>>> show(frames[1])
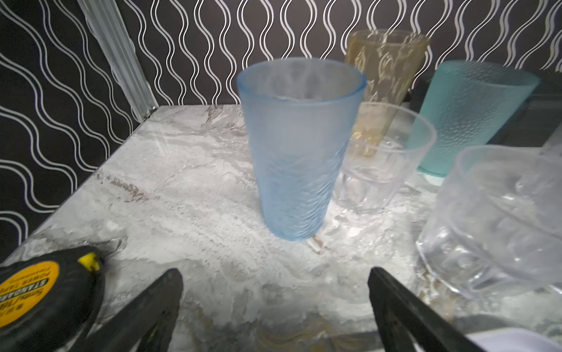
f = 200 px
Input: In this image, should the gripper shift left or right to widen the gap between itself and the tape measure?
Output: right
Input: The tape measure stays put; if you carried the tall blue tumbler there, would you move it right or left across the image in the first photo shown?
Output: left
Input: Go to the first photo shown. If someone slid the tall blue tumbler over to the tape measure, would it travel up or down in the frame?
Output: down
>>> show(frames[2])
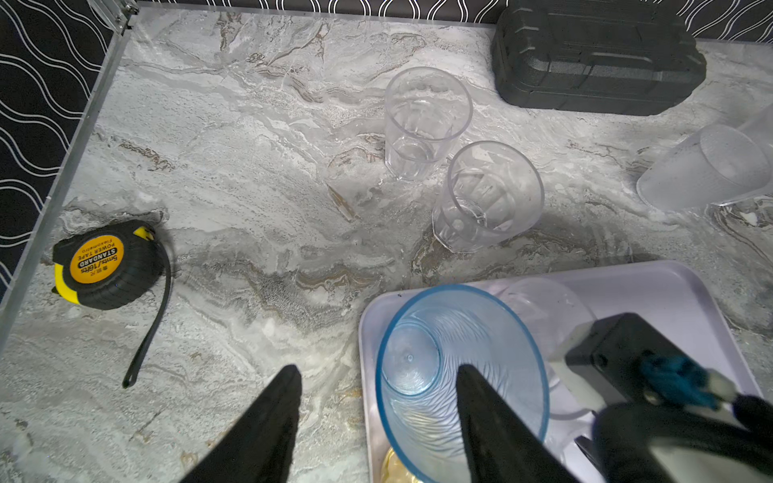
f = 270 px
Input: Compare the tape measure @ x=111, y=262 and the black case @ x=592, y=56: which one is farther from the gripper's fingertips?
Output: the black case
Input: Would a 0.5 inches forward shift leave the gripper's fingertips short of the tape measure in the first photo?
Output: yes
